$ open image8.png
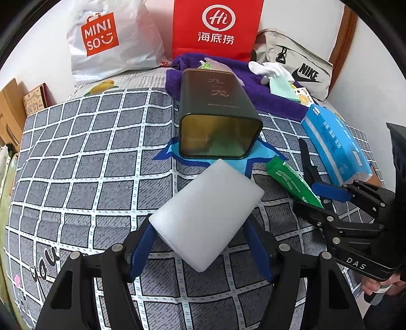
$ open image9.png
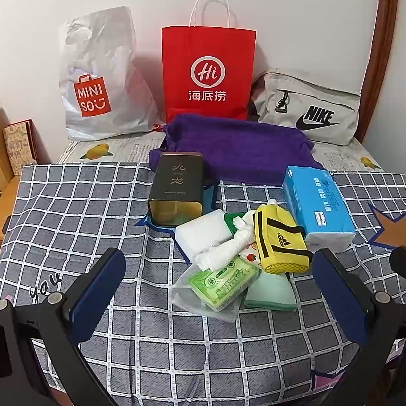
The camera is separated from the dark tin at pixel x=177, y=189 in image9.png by 32.2 cm.
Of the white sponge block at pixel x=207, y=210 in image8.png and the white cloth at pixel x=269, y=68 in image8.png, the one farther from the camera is the white cloth.
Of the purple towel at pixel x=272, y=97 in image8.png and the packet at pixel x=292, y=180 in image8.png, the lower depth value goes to the packet.
